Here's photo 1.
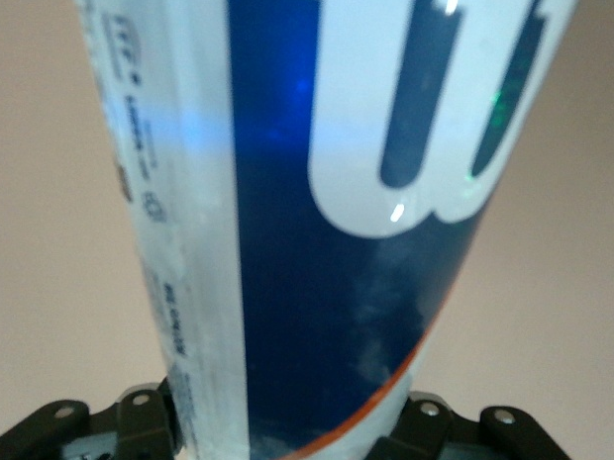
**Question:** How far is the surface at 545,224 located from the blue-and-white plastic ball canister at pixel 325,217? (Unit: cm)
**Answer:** 22.1 cm

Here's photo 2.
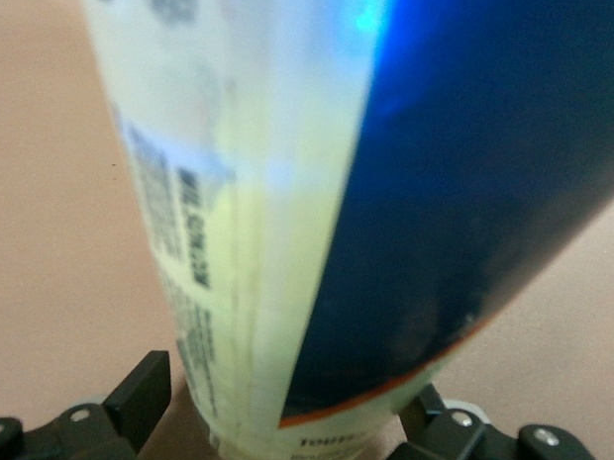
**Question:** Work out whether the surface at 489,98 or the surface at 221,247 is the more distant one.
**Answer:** the surface at 221,247

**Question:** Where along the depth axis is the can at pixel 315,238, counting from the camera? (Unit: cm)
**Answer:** 7.9 cm

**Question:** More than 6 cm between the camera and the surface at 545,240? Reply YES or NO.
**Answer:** YES

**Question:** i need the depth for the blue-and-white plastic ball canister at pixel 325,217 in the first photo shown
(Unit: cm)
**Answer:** 5.8 cm

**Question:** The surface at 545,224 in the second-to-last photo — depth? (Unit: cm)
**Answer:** 22.9 cm

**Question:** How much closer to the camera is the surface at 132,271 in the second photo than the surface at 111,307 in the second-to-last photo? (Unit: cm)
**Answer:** 7.9 cm

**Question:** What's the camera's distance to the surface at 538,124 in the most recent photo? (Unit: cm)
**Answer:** 6.6 cm

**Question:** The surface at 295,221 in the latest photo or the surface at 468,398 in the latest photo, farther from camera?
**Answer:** the surface at 468,398 in the latest photo

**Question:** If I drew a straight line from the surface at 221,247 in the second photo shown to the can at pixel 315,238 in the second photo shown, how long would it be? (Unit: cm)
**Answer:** 2.3 cm

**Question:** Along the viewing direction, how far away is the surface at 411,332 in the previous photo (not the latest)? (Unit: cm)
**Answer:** 7.8 cm

